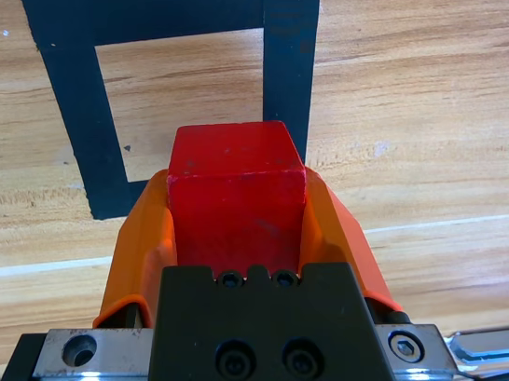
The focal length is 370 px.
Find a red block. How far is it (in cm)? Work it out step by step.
Position in the image: (236, 178)
Opposite edges: (169, 202), (304, 195)
Size in the image = sqrt((304 - 169)^2 + (202 - 195)^2) = 135 px
True size: about 3.9 cm
Depth = focal length * true size / size in the image = 370 * 3.9 / 135 = 10.7 cm
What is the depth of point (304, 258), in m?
0.114
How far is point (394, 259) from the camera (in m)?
0.211
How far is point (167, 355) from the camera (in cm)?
6.2
